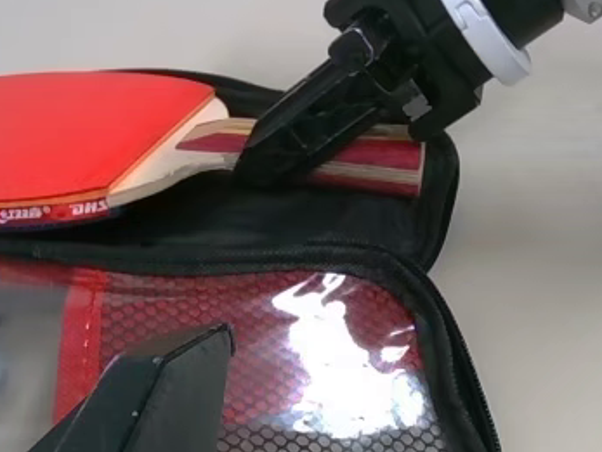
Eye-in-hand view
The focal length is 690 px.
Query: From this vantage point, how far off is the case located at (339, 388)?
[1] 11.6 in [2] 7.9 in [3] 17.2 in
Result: [2]
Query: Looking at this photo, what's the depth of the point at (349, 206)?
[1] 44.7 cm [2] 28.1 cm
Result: [2]
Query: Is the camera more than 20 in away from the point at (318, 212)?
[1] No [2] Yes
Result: [1]
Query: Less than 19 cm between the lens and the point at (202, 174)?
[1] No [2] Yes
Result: [1]
